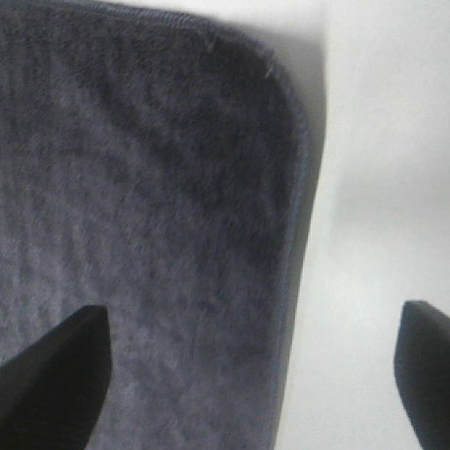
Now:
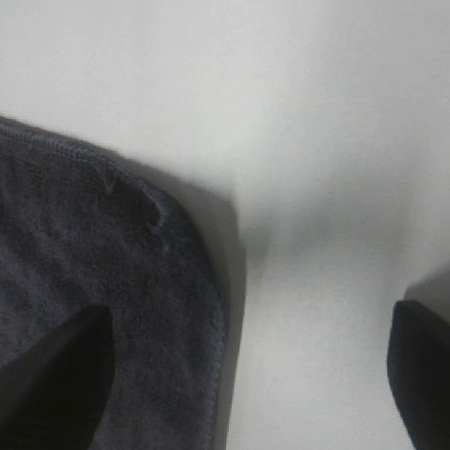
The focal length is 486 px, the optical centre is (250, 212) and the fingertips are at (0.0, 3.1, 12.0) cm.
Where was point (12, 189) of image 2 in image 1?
[117, 67]
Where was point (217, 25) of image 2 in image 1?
out of view
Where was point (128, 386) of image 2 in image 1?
[214, 235]
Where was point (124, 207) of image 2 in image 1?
[223, 62]
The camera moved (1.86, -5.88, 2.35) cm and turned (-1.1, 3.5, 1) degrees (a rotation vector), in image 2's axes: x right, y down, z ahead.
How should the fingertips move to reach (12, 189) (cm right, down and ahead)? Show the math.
Same point in image 1: (117, 67)
Lens distortion: small
Without the rotation = (117, 67) rotated by (1.1, -3.5, -1) degrees = (81, 57)
Disparity in y = 57 - 189 = -132 px
Pixels from centre = 57 - 212 = -155 px
Depth = (focal length * move down - pixels from centre * move ahead) / disparity = (486 * (-5.88) - (-155) * 2.35) / (-132) = (-2857.68 - (-364.25)) / (-132) = -2493.43 / (-132) = 18.9 cm
Right of the camera = (x - centre x) * depth / focal length = (12 - 250) * 18.9 / 486 = -9.3 cm
Down from the camera = (y - centre y) * depth / focal length = (189 - 212) * 18.9 / 486 = -0.9 cm
From the fingertips = (right, down, depth) - fingertips = (-9.3, -0.9, 18.9) - (0.0, 3.1, 12.0) = (-9.3, -4.0, 6.9) cm
Would the fingertips close on that exact spot? no
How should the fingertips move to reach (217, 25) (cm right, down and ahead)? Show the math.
Same point in image 1: out of view, so can't triangulate
Depth ≈ 13.4 cm
Right of the camera = (x - centre x) * depth / focal length = (217 - 250) * 13.4 / 486 = -0.9 cm
Down from the camera = (y - centre y) * depth / focal length = (25 - 212) * 13.4 / 486 = -5.2 cm
From the fingertips = (right, down, depth) - fingertips = (-0.9, -5.2, 13.4) - (0.0, 3.1, 12.0) = (-0.9, -8.3, 1.4) cm
Would the fingertips close on that exact spot? no
